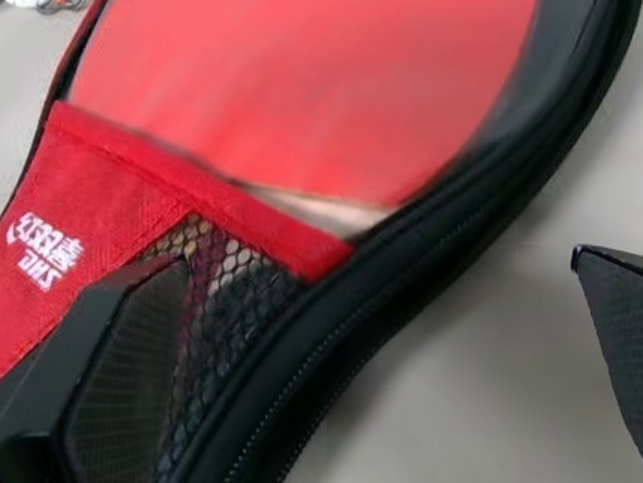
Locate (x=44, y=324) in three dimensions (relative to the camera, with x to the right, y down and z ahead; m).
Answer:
(-0.075, 0.022, 0.159)

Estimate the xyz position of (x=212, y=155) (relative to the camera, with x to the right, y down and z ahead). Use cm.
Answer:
(-3.1, -2.4, 16.5)

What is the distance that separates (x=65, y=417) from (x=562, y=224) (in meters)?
0.119

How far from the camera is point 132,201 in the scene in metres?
0.162

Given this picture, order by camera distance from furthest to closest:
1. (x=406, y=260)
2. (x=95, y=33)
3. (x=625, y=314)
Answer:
(x=95, y=33) > (x=406, y=260) > (x=625, y=314)

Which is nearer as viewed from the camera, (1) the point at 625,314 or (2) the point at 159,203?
(1) the point at 625,314

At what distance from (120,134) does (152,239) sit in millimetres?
41

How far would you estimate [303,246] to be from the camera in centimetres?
13.5

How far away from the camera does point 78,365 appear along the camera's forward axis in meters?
0.065

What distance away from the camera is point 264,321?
0.130m

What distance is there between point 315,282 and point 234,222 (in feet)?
0.093

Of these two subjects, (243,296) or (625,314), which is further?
(243,296)

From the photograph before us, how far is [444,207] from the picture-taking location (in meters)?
0.129

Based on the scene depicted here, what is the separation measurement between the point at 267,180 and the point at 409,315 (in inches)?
2.00

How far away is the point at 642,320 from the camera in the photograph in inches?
3.31

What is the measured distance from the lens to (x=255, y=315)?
5.21 inches

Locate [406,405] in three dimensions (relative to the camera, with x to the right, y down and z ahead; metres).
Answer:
(0.020, 0.038, 0.139)

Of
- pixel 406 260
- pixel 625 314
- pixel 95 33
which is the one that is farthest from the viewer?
pixel 95 33

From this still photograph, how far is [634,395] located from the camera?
0.283ft

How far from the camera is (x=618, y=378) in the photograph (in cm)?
9.2

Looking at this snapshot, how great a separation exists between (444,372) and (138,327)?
0.266ft

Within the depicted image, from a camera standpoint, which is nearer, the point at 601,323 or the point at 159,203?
the point at 601,323
